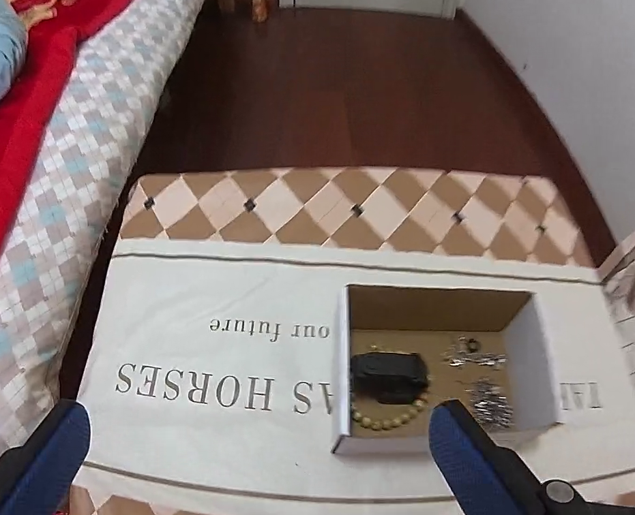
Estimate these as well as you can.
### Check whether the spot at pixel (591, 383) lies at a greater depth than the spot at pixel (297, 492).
Yes.

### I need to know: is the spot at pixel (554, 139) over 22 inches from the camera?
Yes.

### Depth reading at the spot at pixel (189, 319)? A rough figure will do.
15 inches.

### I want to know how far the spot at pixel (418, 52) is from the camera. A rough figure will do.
65 inches.

